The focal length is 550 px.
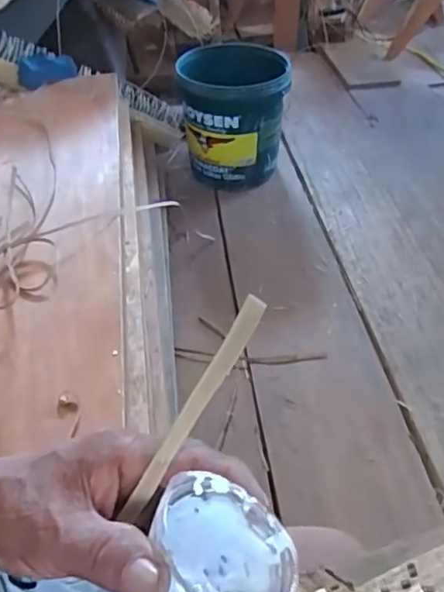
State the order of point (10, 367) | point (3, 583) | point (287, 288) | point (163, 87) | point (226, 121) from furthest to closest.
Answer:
point (163, 87), point (226, 121), point (287, 288), point (10, 367), point (3, 583)

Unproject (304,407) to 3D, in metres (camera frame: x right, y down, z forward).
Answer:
(0.157, 0.201, 1.046)

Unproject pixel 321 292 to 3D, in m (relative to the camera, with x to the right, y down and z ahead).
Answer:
(0.229, -0.015, 1.251)

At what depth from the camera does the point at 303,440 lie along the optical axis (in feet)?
3.301

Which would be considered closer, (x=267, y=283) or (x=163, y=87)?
(x=267, y=283)

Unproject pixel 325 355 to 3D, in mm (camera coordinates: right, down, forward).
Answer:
(213, 114, 1121)

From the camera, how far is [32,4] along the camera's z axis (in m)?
1.276

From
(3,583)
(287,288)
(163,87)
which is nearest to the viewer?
(3,583)

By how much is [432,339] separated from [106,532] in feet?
3.327

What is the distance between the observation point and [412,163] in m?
1.650

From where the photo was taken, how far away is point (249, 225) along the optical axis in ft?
4.643

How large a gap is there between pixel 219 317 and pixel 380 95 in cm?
125.4

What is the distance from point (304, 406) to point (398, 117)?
1.263 meters

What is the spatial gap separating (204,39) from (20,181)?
1.157m

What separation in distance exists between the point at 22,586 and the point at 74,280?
1.601 ft

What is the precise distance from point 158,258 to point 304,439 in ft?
1.488

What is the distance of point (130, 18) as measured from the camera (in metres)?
1.554

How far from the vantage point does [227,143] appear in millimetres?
1428

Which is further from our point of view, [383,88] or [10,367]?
[383,88]

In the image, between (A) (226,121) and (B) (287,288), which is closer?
(B) (287,288)

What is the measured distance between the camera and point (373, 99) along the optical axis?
1962 mm

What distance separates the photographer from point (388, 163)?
1.699 m

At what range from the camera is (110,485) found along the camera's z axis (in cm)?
26.1
